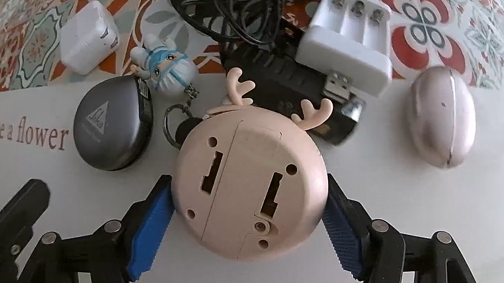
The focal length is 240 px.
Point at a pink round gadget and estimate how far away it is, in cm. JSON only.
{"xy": [252, 182], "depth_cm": 9.0}
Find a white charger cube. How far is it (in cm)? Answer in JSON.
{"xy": [89, 37], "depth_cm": 13.1}
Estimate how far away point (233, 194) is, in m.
0.09
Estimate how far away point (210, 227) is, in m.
0.09
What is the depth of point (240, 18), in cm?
9.8
